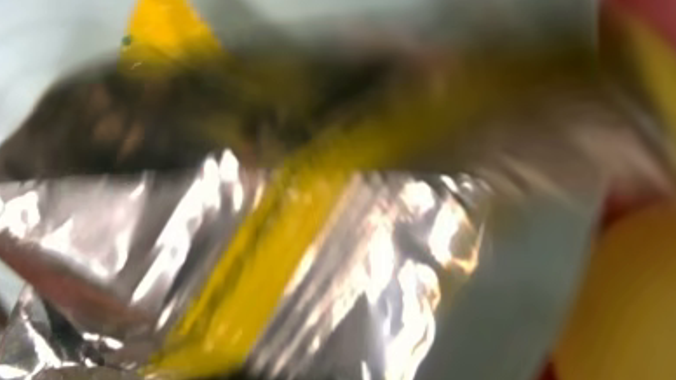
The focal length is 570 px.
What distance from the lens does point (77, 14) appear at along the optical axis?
3.63 inches

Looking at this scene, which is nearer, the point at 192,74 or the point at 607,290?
the point at 192,74

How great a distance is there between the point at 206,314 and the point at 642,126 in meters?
0.089

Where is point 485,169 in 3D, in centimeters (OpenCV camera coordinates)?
(2.6, -0.4, 10.8)

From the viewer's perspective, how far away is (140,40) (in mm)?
95

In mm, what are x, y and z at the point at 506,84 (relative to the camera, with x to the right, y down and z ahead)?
(31, -20, 111)

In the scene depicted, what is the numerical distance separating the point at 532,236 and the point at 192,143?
67mm

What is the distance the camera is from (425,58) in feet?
0.352

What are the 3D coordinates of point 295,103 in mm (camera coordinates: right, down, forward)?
(-8, -15, 101)

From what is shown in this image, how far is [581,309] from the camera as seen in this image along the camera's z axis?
0.402ft

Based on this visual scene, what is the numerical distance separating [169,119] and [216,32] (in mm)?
18

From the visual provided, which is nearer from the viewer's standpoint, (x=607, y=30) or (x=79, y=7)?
(x=79, y=7)

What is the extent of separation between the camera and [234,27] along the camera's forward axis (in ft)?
0.323

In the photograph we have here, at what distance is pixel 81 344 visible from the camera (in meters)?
0.093

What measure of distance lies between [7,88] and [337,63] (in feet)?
0.194

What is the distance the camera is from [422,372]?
0.363 feet

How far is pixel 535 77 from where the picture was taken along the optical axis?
0.366 feet

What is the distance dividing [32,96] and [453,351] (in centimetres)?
9.1

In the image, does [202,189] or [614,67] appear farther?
[614,67]

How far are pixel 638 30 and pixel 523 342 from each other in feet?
0.212

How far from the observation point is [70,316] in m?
0.092
